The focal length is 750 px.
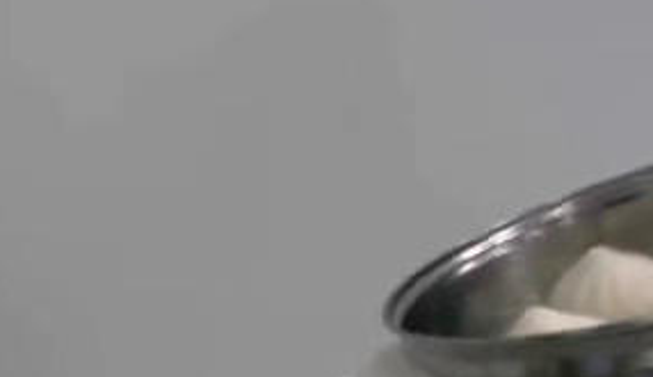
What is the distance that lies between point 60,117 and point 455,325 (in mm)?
372

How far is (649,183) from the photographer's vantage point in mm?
484

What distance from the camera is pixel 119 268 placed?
623 mm

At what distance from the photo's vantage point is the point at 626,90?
0.693 meters

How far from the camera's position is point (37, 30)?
0.611 meters

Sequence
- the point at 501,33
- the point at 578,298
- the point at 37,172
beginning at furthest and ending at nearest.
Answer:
the point at 501,33 > the point at 37,172 > the point at 578,298

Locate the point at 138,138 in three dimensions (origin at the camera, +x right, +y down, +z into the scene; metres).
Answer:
(-0.158, -0.041, 0.624)

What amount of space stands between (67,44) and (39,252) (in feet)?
0.565

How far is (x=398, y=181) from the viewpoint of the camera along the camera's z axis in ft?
2.166

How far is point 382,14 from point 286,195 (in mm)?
172

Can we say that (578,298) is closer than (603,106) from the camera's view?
Yes

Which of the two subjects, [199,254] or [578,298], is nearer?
[578,298]

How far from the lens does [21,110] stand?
23.98 inches

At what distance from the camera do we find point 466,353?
0.285 meters

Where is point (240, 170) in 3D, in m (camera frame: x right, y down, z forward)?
(-0.074, -0.014, 0.638)

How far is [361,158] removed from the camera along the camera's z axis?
655mm

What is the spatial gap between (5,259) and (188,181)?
166mm

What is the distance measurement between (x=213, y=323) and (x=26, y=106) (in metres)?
0.238

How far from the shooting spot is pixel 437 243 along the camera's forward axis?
667 millimetres

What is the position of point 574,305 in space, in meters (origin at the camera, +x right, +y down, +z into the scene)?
(0.135, 0.064, 0.415)

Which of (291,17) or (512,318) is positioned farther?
(291,17)

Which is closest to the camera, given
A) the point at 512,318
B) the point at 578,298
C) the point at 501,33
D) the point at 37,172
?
the point at 578,298

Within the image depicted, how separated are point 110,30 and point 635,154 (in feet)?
1.541
